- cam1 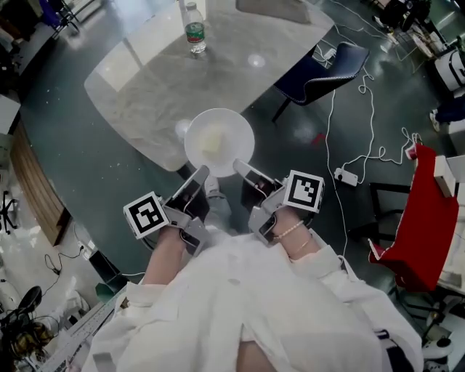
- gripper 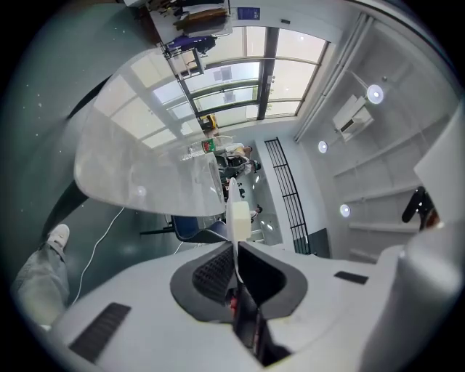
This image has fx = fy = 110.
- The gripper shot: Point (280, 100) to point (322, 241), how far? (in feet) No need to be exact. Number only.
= 22
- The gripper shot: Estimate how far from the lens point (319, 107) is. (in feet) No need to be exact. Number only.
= 10
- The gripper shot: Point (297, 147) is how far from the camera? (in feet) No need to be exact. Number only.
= 17
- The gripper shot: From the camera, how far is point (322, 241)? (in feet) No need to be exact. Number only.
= 14
